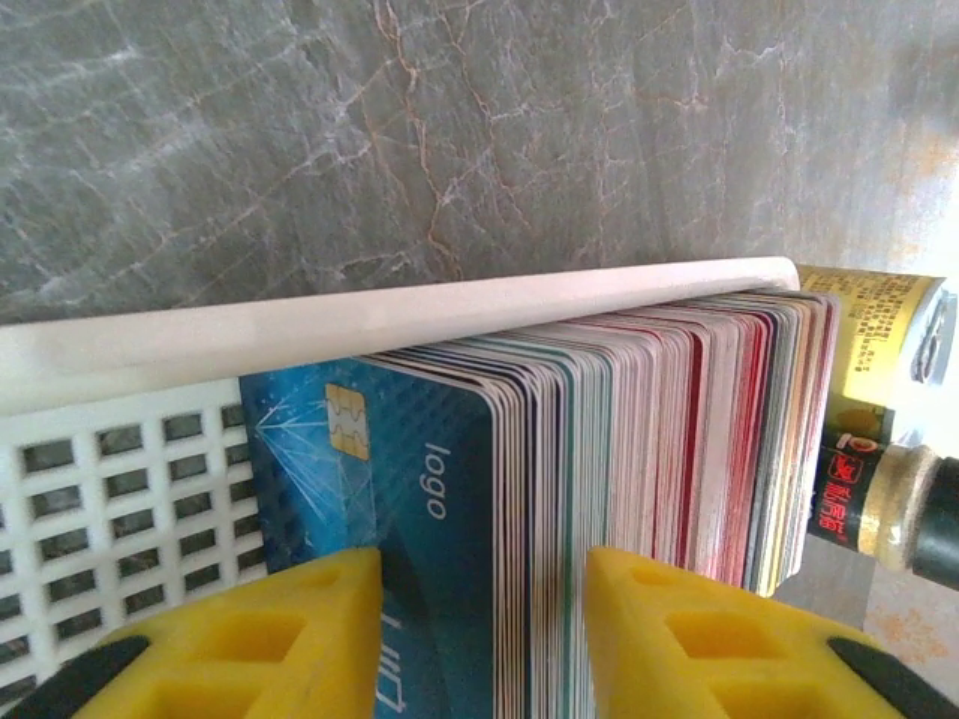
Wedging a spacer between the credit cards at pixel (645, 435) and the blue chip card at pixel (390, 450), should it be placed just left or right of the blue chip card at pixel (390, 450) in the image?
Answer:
right
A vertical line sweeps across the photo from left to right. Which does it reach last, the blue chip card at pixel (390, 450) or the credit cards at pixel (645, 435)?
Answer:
the credit cards
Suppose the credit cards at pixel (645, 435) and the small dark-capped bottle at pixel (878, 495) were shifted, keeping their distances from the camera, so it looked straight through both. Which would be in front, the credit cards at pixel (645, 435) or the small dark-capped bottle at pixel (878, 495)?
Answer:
the credit cards
